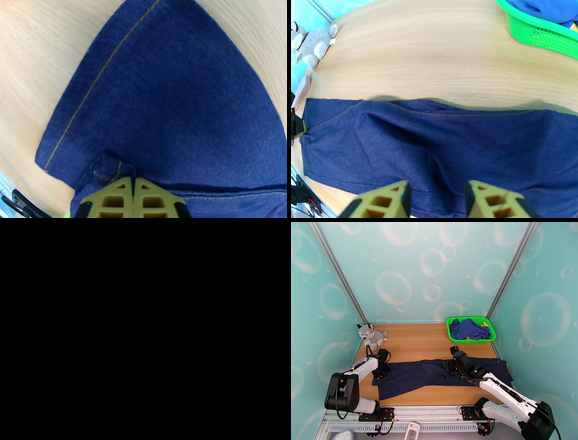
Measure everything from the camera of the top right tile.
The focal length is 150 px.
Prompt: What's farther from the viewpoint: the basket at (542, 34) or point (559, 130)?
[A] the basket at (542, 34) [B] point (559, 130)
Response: [A]

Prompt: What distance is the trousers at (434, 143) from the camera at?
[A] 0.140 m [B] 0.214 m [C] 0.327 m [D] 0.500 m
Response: [B]

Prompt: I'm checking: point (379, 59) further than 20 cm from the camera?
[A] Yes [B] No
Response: [A]

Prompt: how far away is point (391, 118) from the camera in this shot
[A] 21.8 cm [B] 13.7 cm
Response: [A]

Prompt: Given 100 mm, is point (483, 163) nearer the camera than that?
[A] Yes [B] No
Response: [B]

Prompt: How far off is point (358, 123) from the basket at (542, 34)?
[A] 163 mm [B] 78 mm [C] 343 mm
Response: [C]

